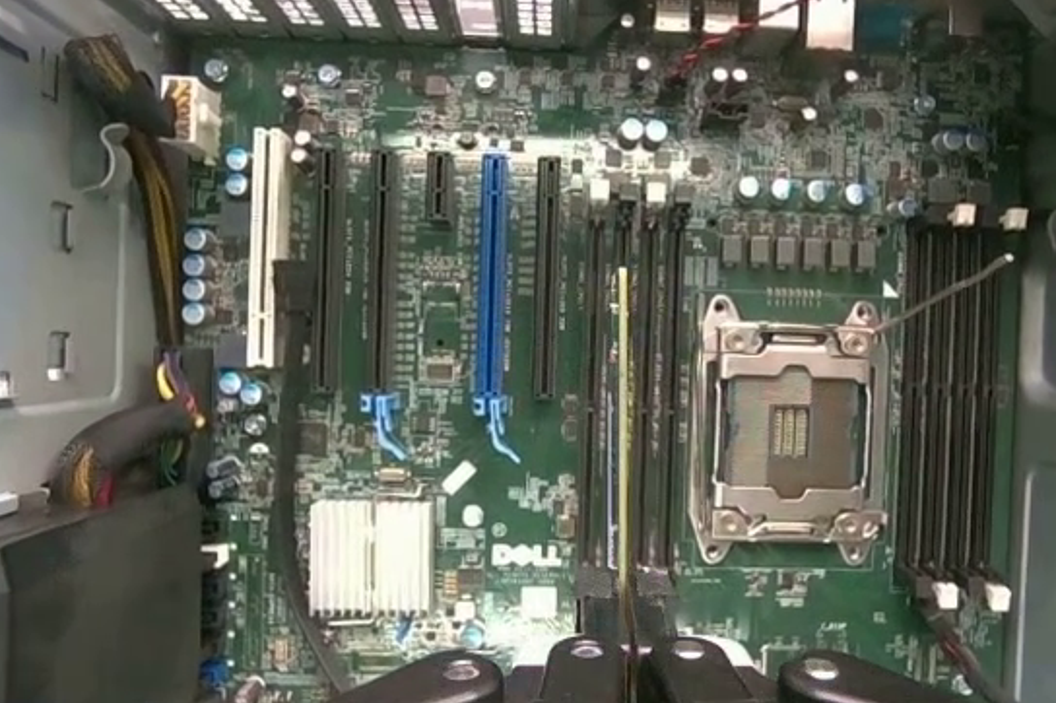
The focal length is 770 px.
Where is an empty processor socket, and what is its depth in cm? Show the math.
Pixel: (785, 435)
Edge pixels: (786, 541), (789, 324)
Span in pixels = √((789 − 786)² + (541 − 324)²) = 217 px
Physical span ≈ 8.3 cm
Distance = focal length × physical span / span in pixels = 770 × 8.3 / 217 = 29.5 cm
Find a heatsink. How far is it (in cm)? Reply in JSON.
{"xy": [373, 554], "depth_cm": 28.3}
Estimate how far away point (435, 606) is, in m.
0.291
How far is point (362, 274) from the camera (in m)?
0.288
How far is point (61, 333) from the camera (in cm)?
22.7
